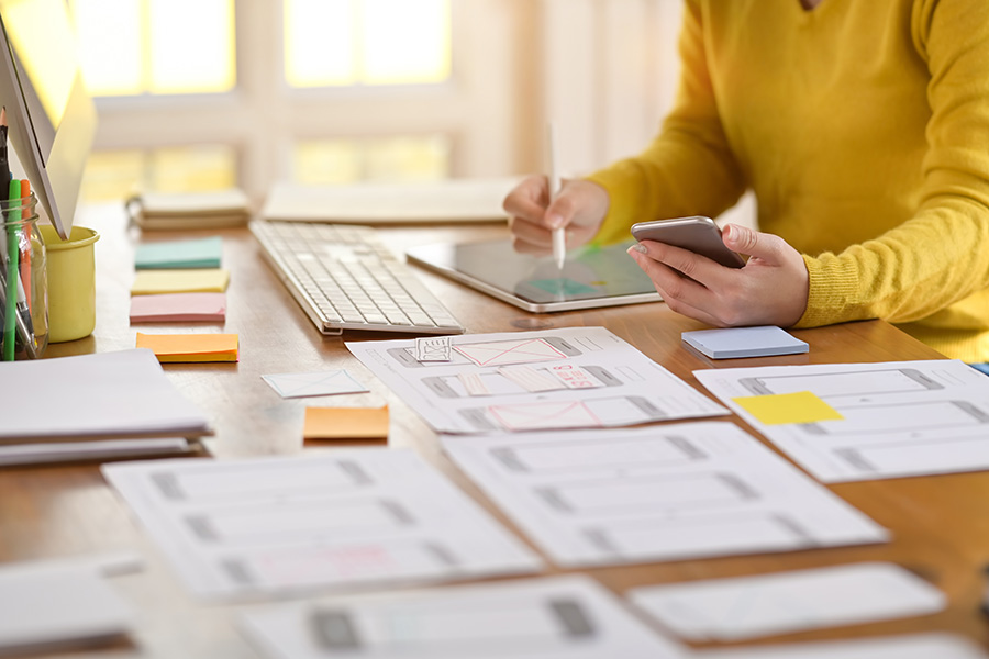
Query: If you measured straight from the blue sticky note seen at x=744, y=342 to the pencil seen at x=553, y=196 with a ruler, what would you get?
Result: 0.31 m
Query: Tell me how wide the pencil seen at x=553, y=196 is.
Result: 0.01 m
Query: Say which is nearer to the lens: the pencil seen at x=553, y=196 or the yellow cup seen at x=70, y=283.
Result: The yellow cup
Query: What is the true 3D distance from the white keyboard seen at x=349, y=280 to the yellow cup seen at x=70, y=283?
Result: 0.24 m
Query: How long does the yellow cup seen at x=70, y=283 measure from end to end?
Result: 0.08 m
